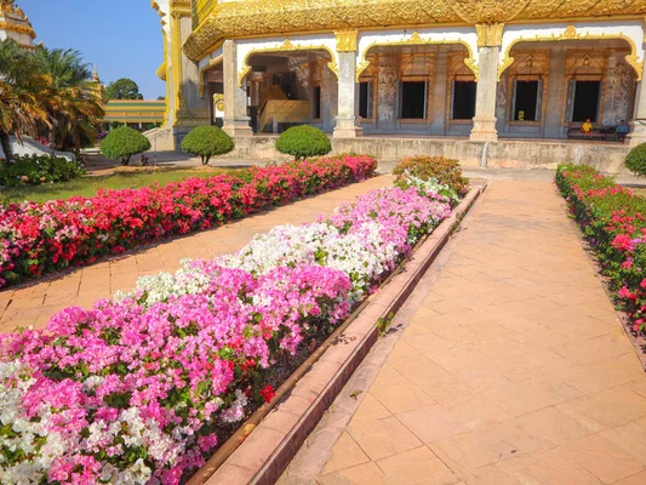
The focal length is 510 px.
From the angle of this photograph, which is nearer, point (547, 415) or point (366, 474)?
point (366, 474)

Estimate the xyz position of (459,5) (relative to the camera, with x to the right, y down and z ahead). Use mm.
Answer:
(4348, -7527, 16240)

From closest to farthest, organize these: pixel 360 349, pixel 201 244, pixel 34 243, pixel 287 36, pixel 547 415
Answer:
pixel 547 415 < pixel 360 349 < pixel 34 243 < pixel 201 244 < pixel 287 36

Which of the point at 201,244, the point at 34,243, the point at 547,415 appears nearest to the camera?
the point at 547,415

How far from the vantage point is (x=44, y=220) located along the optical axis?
548cm

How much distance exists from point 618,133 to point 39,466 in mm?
21021

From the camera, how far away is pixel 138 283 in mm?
3764

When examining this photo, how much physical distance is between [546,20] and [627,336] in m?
14.7

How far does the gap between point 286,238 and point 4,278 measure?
289 cm

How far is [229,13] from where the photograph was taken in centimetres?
1866

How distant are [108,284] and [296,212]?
4210 mm

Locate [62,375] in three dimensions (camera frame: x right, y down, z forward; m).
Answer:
(-1.30, 0.66, 2.53)

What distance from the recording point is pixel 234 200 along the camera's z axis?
829 cm

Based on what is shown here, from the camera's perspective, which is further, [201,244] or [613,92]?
[613,92]

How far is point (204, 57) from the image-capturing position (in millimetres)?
23875

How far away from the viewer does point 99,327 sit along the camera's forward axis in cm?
295

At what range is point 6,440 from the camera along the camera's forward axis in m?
1.88

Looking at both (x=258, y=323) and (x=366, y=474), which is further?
(x=258, y=323)

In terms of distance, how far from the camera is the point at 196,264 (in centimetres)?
417

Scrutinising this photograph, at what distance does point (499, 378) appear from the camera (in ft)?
11.7

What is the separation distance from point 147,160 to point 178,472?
58.1 ft

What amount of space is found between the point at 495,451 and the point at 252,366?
55.5 inches

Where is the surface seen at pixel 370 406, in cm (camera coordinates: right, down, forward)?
(30, 104, 325)
